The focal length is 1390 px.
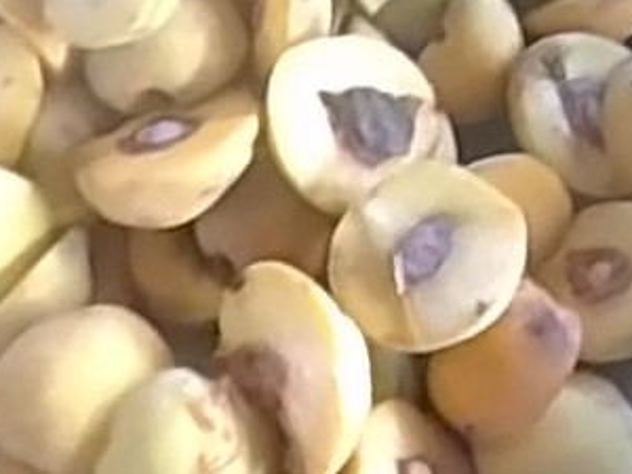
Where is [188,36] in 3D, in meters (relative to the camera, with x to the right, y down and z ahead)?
(-0.044, -0.069, 0.477)

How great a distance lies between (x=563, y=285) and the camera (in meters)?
0.493

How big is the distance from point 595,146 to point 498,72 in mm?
46

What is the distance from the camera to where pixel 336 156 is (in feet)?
1.552

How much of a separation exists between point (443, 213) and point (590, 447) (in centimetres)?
9.3

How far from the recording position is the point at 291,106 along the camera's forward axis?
0.472 metres

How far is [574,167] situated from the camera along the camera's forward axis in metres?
0.513

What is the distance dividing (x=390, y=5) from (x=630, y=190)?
4.53 inches

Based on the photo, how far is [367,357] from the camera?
0.440 meters

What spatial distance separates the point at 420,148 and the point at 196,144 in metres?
0.081

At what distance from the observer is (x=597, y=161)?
515mm

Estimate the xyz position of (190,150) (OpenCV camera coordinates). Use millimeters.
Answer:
(-41, -28, 455)

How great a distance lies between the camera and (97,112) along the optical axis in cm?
49.5

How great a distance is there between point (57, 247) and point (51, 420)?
0.220 ft

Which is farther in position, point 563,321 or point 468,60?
point 468,60

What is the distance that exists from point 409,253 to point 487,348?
0.138 feet

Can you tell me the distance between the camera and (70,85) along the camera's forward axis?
0.499 meters

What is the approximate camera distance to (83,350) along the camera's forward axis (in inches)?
17.45

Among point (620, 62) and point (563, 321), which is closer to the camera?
point (563, 321)

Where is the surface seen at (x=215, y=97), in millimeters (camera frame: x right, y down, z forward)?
(-35, -49, 492)
